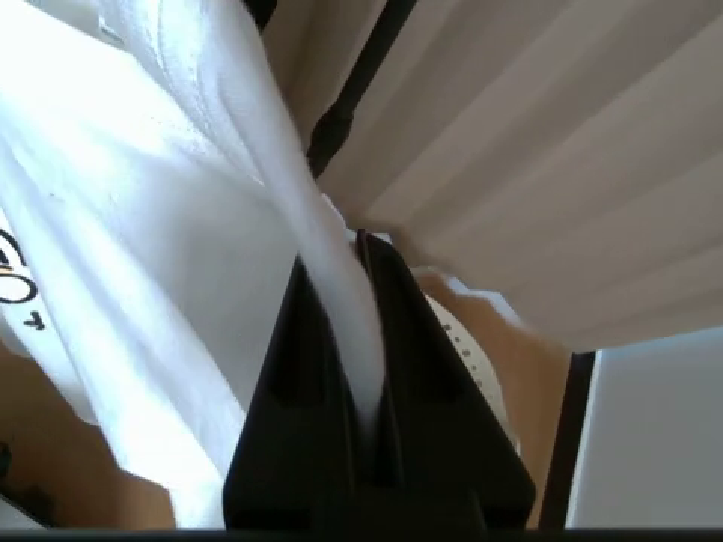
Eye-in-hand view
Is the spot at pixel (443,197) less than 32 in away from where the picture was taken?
nope

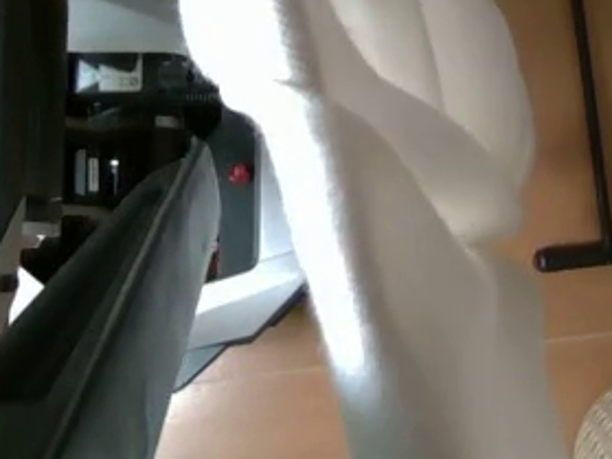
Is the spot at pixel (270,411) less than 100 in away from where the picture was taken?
yep

